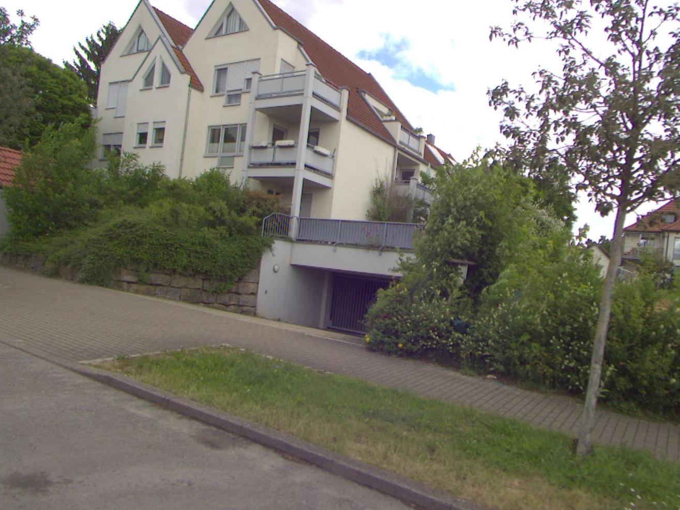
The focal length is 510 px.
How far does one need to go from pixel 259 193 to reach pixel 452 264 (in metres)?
10.6

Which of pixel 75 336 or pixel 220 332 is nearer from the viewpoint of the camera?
pixel 75 336

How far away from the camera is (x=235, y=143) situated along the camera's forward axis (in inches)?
1055

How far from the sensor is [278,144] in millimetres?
20292

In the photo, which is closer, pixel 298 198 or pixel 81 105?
pixel 298 198

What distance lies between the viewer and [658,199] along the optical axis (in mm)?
4136

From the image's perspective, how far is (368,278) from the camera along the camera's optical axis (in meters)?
20.4

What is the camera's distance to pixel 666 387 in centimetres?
614

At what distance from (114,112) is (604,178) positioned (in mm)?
28971

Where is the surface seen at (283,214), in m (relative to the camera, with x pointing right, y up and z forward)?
(-2.16, 1.49, 20.07)

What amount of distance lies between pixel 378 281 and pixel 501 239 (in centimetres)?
1023

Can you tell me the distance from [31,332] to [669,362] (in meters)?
8.86

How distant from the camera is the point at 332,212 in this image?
844 inches

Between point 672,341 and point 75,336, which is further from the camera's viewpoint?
point 75,336

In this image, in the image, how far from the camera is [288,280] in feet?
63.9

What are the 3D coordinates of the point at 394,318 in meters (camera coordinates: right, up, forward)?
(0.93, -1.04, 8.66)

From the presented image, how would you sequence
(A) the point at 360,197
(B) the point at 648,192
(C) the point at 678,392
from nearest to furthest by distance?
(B) the point at 648,192 < (C) the point at 678,392 < (A) the point at 360,197

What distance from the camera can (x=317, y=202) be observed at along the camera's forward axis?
21.9 m

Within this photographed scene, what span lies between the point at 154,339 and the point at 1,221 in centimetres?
1346

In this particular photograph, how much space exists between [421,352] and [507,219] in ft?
10.5

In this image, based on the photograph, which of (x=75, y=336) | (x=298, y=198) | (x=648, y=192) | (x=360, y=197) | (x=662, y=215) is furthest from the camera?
(x=360, y=197)

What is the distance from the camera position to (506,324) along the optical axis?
791 centimetres

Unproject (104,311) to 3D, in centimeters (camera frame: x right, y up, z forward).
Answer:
(-464, -108, 1047)
